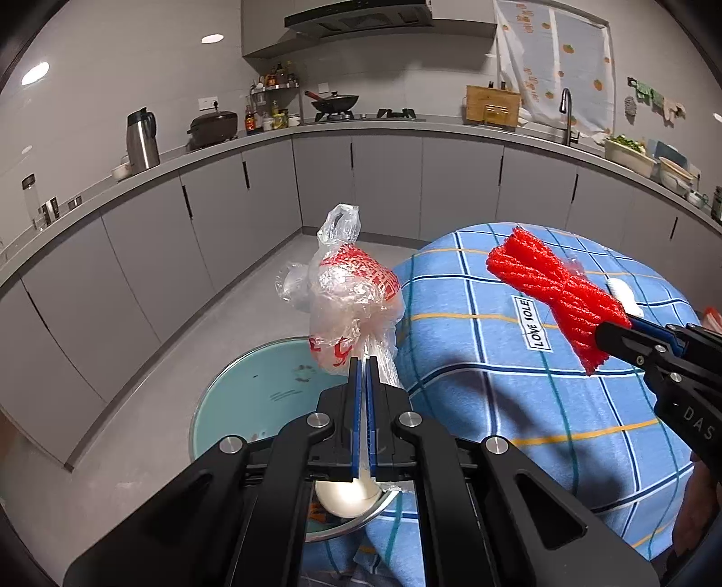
Operator: Looking at this photo, what's the depth of the spot at pixel (253, 98)? Use cm.
Robot: 167.8 centimetres
Operator: In this picture, how far from the camera is the spot at pixel (422, 282)? Use cm.
Robot: 37.2 centimetres
Operator: Depth-wise, how much farther is the spot at pixel (219, 115) than the spot at pixel (340, 363)? Use cm.
Robot: 104.0 centimetres
Operator: Would the spot at pixel (157, 137) be farther from the viewpoint than the spot at pixel (566, 439)? (yes/no)
Robot: yes
Operator: What's the distance from my viewpoint to the spot at pixel (304, 322)? Use cm.
Robot: 125.5 centimetres
Operator: dist the spot at pixel (219, 115) to the spot at pixel (304, 322)? Use cm.
Robot: 125.5 centimetres
